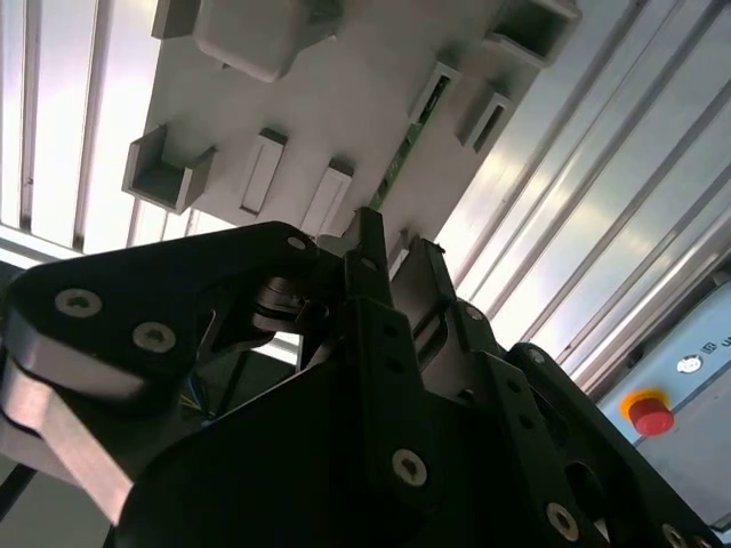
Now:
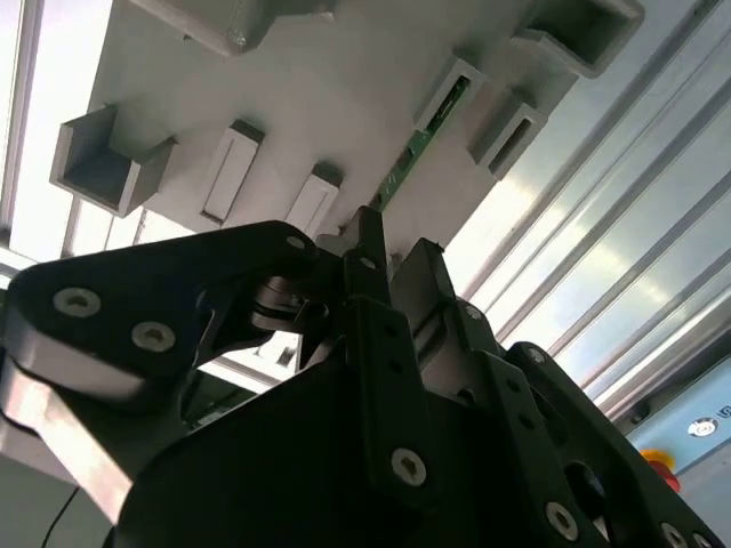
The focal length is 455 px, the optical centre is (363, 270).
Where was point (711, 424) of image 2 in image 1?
[696, 360]
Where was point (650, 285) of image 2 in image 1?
[633, 237]
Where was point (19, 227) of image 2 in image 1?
[92, 233]
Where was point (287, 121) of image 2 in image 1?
[305, 125]
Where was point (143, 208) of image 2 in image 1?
[191, 208]
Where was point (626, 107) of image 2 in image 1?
[588, 87]
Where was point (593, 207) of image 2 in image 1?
[570, 174]
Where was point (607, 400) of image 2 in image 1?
[604, 350]
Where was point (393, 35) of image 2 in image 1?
[385, 48]
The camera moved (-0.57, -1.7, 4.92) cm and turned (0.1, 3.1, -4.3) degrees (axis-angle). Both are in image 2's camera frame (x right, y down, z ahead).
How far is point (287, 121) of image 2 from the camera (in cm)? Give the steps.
In image 1: (305, 125)
Lens distortion: small
Corrected for the turn = (305, 125) rotated by (-0.1, -3.1, 4.3) degrees = (291, 120)
Parallax in x = 291 - 287 = 4 px, too small to triangulate
Depth by eye ≈ 23.2 cm
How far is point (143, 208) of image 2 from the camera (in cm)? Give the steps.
In image 1: (191, 208)
Lens distortion: small
Corrected for the turn = (191, 208) rotated by (-0.1, -3.1, 4.3) degrees = (168, 194)
Parallax in x = 168 - 143 = 25 px
Pixels from centre = 168 - 363 = -195 px
Depth = (focal length * move right - pixels from centre * move ahead) / parallax = (455 * (-0.57) - (-195) * 4.92) / 25 = (-259.35 - (-959.4)) / 25 = 700.05 / 25 = 28.0 cm
